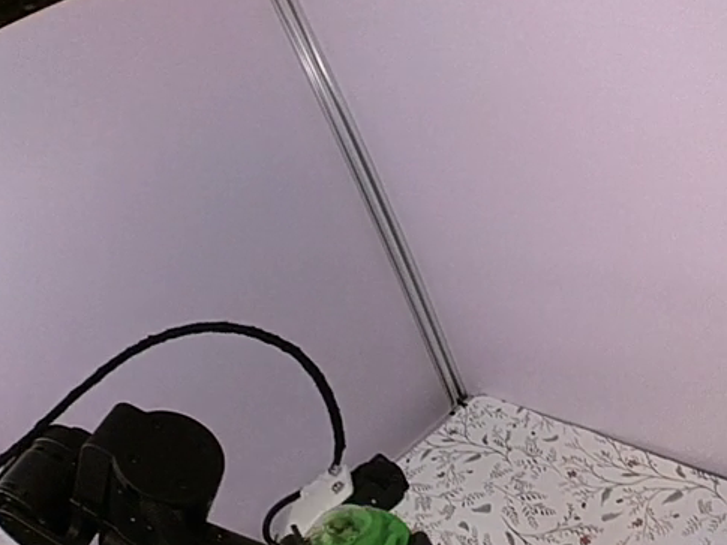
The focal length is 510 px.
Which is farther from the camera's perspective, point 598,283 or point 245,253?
point 245,253

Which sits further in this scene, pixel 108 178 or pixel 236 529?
pixel 236 529

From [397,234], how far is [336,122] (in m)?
0.224

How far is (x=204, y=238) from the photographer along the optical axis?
0.740 m

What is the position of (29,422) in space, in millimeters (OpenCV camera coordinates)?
(-480, 213, 602)

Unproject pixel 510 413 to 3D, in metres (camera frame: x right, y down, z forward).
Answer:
(0.264, 0.251, 0.864)

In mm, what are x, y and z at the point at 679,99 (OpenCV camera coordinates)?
(303, -167, 406)

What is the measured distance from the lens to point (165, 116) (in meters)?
0.695

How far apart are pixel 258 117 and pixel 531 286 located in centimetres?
49.0

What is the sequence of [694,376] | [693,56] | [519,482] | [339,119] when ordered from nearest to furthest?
[693,56] → [694,376] → [519,482] → [339,119]

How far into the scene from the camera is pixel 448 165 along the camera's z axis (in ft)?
2.370

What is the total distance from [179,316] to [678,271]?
66.9 centimetres

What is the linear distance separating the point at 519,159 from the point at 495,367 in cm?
40.9

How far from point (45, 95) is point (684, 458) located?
3.412 feet

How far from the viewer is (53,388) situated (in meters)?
0.622

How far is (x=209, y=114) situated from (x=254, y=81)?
0.095 m

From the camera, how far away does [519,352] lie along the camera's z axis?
31.57 inches

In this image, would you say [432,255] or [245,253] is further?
[432,255]

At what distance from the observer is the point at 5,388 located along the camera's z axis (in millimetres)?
583

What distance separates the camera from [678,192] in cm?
45.7

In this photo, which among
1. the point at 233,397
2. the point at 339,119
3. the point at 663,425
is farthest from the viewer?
the point at 339,119

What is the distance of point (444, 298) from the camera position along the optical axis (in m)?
0.904

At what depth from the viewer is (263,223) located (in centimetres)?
79.0
